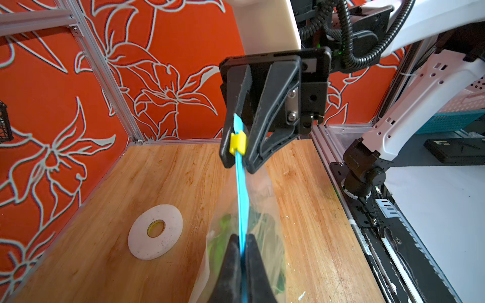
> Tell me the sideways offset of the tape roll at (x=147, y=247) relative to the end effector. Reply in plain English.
Around 22.0 centimetres left.
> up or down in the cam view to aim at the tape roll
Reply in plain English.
Go down to aim at the tape roll.
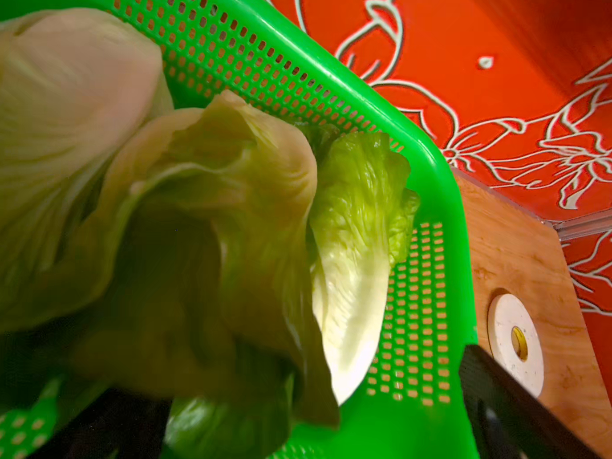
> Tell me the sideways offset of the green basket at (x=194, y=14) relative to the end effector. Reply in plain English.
Around 8.8 centimetres left.
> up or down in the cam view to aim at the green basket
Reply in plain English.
Go up to aim at the green basket.
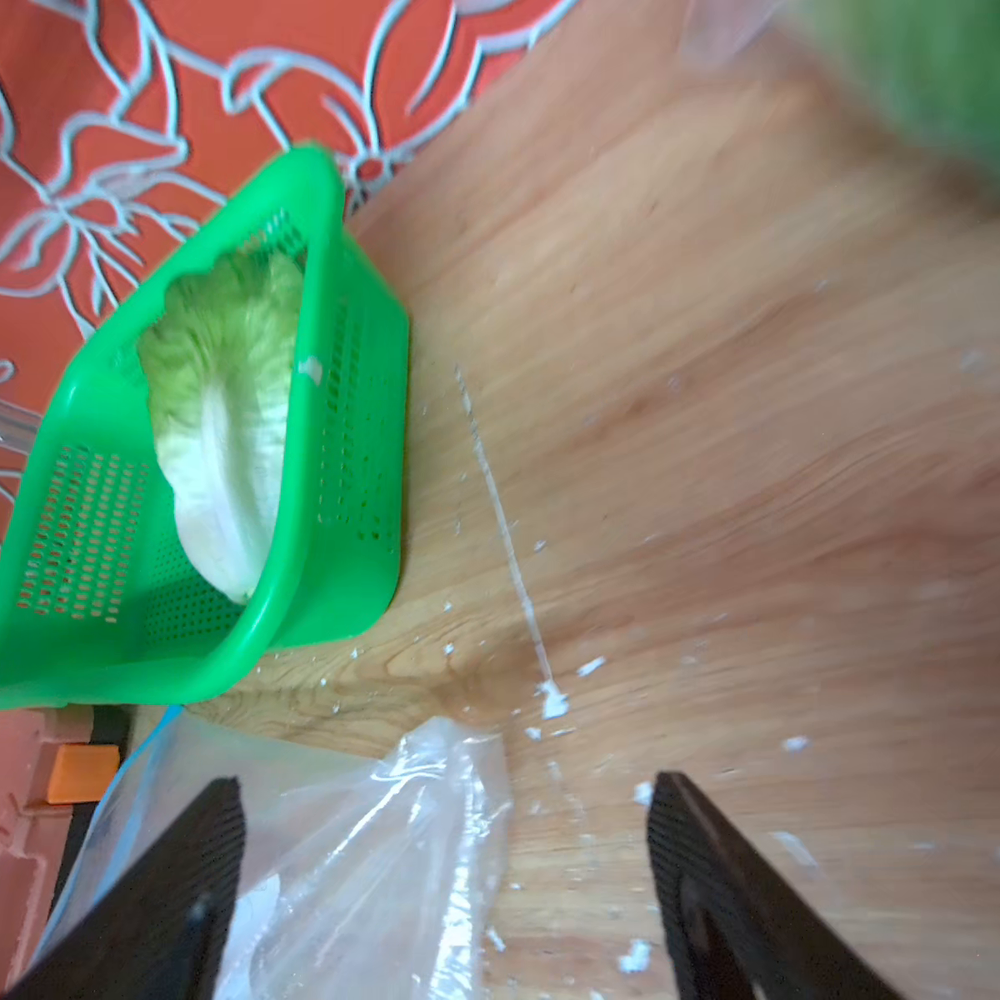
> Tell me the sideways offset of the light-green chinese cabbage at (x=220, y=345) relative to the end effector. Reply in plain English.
Around 12.9 centimetres left.
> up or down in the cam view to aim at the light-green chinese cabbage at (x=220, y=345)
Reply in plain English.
Go up to aim at the light-green chinese cabbage at (x=220, y=345).
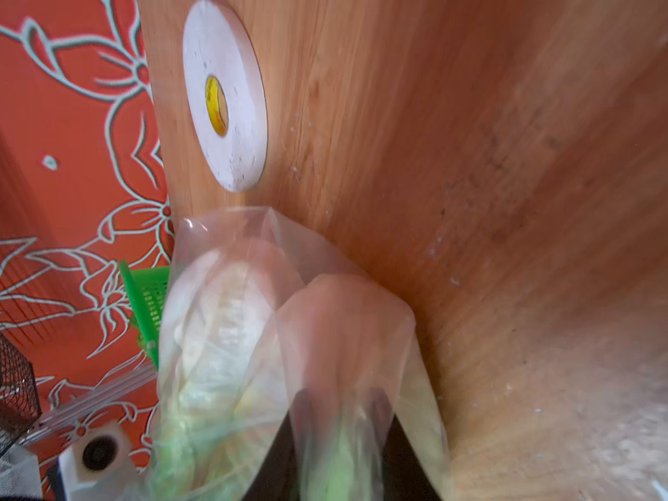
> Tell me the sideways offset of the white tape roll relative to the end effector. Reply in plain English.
Around 8.5 centimetres left.
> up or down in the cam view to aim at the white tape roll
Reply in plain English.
Go up to aim at the white tape roll.
